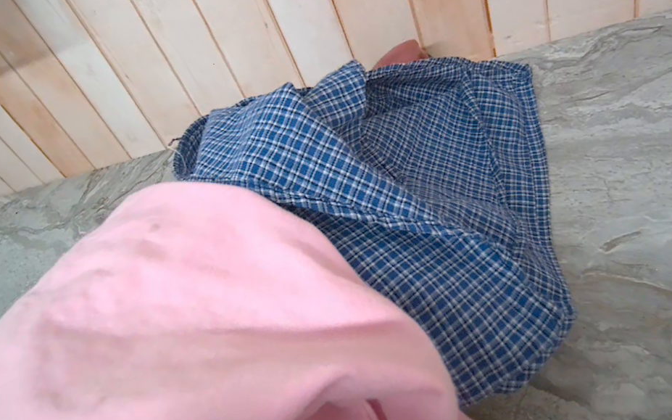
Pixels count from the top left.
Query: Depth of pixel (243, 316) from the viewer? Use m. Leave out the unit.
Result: 0.166
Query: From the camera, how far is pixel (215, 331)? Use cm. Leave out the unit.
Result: 16.1
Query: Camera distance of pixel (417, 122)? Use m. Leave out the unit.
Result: 0.360
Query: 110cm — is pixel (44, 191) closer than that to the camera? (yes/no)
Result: yes
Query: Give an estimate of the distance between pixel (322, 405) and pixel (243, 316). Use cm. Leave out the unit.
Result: 4.0
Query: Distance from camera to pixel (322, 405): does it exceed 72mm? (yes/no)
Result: yes
